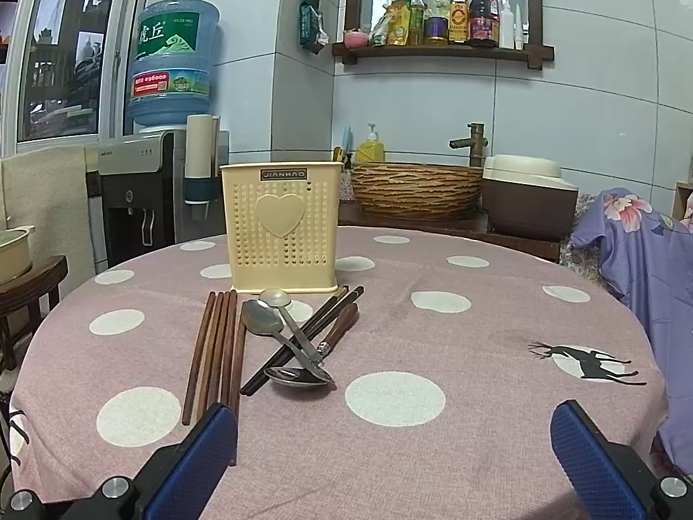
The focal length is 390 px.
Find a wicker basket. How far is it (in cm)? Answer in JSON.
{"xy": [407, 192], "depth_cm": 94.5}
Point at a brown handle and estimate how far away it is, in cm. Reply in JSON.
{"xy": [347, 317], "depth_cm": 38.4}
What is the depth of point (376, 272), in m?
0.562
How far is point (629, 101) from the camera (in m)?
1.042
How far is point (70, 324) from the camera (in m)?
0.336
